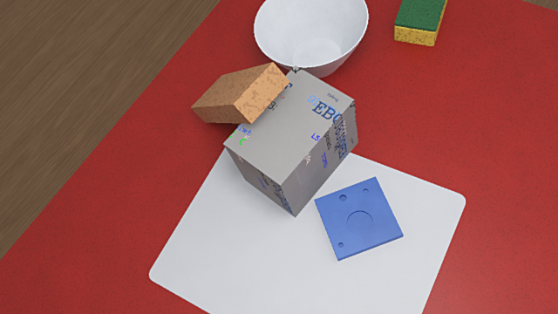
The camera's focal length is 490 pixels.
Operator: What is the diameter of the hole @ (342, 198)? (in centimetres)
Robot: 0.9 centimeters
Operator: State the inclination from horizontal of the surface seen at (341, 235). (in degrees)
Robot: 0°
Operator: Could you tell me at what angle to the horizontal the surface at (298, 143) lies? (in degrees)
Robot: 0°
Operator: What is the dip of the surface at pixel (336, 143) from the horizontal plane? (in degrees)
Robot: 90°
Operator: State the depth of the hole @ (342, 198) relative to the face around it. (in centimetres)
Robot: 0.6 centimeters
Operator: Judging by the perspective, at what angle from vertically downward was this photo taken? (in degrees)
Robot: 29°
